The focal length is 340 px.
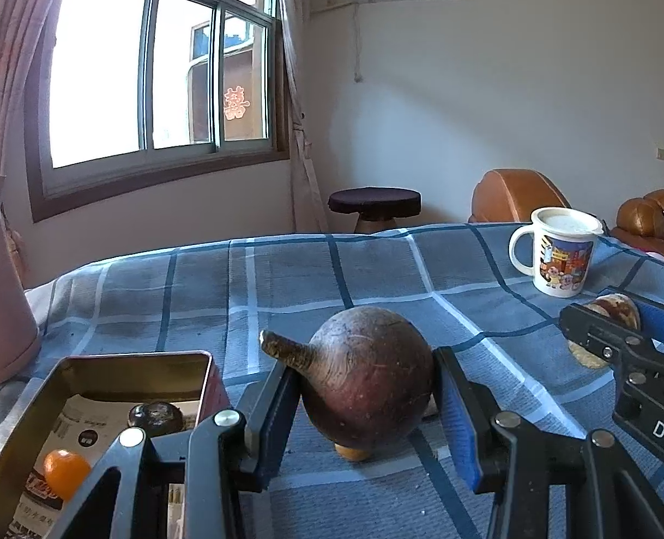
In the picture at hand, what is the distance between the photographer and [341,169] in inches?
103.58

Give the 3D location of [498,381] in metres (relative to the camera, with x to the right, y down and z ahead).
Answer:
(0.132, 0.091, 0.236)

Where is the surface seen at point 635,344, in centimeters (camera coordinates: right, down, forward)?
(11.7, 3.0, 8.8)

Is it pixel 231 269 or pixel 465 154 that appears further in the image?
pixel 465 154

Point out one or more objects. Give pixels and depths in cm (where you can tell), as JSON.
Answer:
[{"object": "open metal tin", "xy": [6, 497]}, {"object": "round purple-brown fruit", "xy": [369, 376], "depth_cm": 9.4}]

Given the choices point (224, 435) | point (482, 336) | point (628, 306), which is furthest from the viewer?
point (482, 336)

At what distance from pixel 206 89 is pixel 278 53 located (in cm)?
76.6

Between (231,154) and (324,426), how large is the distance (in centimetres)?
194.4

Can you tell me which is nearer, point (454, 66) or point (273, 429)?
point (273, 429)

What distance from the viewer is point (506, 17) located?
1.710 metres

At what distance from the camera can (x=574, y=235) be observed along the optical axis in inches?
12.30

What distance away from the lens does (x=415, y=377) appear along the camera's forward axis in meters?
0.098

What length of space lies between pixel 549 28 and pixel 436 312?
8.813 ft

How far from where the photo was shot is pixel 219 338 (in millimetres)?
320

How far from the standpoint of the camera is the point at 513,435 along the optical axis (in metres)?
0.066

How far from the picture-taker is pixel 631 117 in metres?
1.593

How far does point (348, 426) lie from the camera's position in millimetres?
93

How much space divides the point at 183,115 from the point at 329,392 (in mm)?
1832
